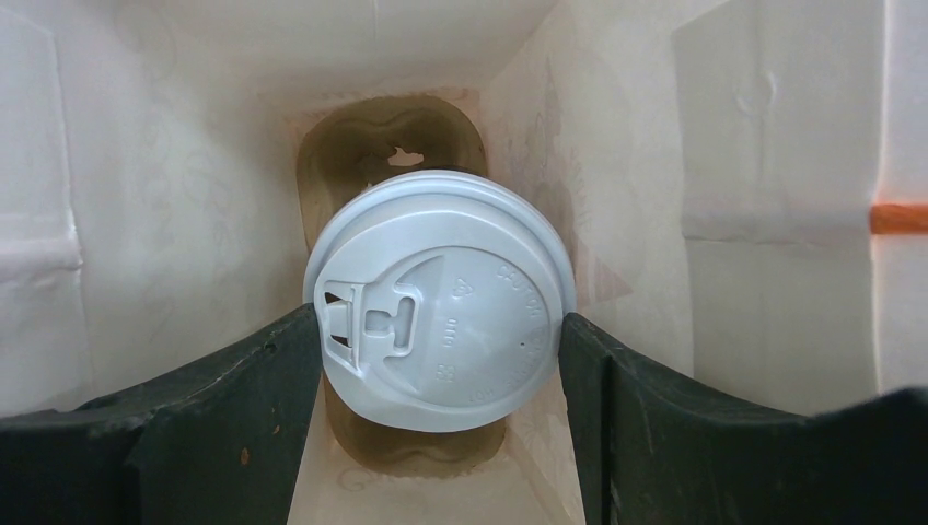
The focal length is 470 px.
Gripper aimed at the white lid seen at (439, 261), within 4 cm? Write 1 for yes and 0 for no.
1

